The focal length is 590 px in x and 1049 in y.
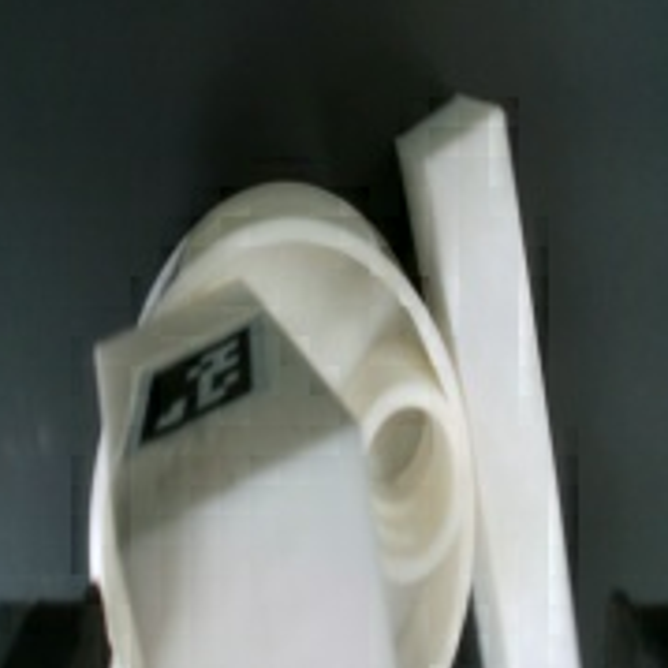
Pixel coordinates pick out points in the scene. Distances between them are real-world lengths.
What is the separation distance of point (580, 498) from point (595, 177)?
62 mm

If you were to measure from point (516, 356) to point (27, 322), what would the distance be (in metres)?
0.14

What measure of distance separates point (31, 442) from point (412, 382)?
0.11m

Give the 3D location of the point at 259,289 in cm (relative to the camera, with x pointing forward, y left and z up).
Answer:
(16.4, 2.1, 0.7)

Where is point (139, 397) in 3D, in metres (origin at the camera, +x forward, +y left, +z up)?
(0.113, 0.037, -0.007)

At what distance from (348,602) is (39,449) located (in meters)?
0.13

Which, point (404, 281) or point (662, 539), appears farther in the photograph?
point (662, 539)

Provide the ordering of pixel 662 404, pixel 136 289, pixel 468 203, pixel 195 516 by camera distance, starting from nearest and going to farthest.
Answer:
pixel 195 516 < pixel 468 203 < pixel 136 289 < pixel 662 404

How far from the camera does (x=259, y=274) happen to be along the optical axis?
160 mm

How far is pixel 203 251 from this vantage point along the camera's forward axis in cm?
14.6

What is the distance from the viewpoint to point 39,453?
17.6 cm

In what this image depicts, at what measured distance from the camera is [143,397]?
112 mm

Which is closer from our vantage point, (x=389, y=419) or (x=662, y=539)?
(x=389, y=419)

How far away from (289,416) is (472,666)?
0.14m

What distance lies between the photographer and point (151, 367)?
121 millimetres

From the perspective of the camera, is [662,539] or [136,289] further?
[662,539]

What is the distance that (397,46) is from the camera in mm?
172

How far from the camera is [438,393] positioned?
16.3 cm

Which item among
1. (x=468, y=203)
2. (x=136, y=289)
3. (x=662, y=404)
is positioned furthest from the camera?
(x=662, y=404)

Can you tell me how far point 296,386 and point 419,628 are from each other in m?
0.10

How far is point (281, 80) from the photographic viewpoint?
0.555 feet

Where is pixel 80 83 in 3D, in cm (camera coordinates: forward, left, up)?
(16.1, 7.0, 3.9)

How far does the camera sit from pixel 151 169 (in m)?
0.17
